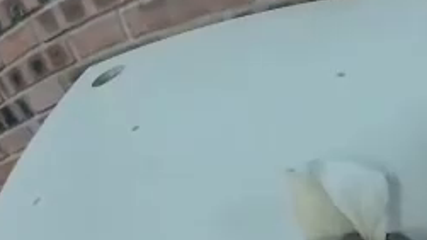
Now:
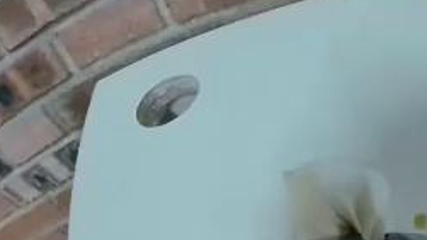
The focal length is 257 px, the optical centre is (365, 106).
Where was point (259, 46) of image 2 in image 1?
[162, 52]
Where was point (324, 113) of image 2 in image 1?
[152, 83]
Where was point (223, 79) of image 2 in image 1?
[134, 67]
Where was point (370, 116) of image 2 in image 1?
[166, 85]
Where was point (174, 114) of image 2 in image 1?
[105, 82]
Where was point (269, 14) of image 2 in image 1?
[184, 34]
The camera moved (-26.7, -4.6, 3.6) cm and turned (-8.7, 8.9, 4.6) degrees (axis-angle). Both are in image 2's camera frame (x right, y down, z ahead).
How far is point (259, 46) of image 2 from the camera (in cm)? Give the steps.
Match in image 1: (162, 52)
Lens distortion: too large to triangulate
Depth ≈ 22.7 cm
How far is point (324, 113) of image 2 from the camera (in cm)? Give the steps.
Match in image 1: (152, 83)
Lens distortion: too large to triangulate
Depth ≈ 17.2 cm
